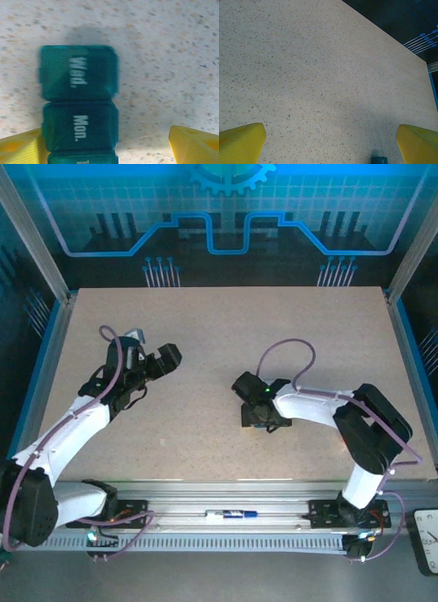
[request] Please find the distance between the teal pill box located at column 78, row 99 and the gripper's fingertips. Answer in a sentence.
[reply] Distance is 1.5 inches.
